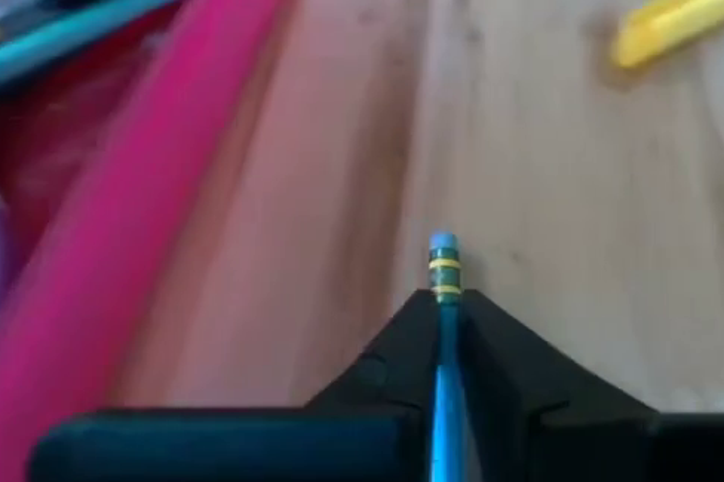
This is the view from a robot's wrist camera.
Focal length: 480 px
<question>Am I, at my fingertips, closer than 0.076 m to the yellow highlighter @ 693,11? Write 1 for yes and 0 for no.</question>
<answer>0</answer>
